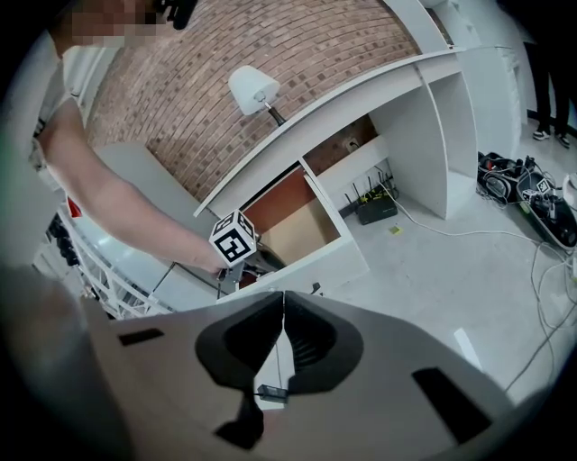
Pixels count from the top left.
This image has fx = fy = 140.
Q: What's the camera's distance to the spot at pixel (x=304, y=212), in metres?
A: 0.464 m
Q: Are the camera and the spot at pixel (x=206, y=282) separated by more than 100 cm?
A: Nope
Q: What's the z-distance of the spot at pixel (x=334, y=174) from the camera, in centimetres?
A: 77.2 cm
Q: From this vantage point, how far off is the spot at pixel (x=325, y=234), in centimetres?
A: 36.4 cm
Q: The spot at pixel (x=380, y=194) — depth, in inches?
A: 34.5 in
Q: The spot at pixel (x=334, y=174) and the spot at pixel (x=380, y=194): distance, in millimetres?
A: 420 mm
